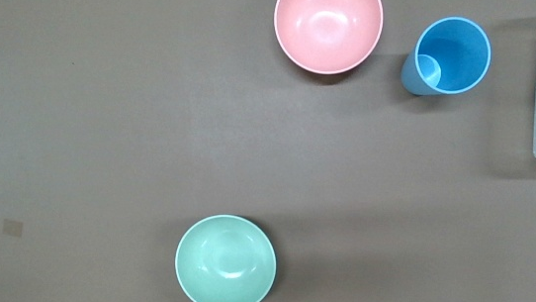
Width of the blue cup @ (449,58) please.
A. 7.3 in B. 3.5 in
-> B.
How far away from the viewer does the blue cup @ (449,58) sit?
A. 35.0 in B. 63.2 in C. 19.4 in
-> C.
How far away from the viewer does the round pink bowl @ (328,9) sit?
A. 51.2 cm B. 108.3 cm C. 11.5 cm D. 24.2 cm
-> A.
